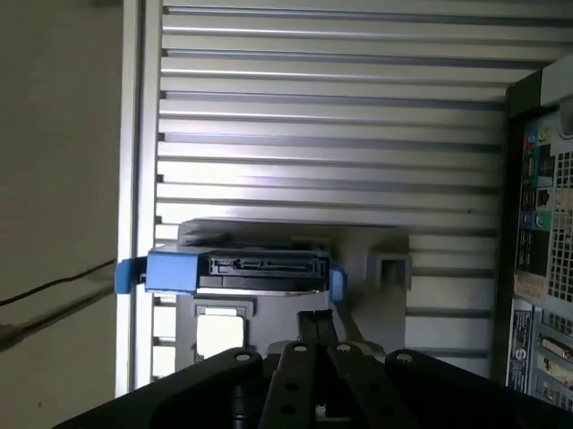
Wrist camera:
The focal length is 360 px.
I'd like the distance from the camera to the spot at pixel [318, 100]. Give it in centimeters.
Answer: 33.8
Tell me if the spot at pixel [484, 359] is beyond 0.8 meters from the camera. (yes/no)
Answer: no
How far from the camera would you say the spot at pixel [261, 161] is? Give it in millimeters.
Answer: 340
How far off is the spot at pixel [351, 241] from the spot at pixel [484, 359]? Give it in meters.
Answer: 0.175
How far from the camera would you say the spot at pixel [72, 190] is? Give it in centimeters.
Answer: 120.0
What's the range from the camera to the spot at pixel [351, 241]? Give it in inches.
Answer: 13.3
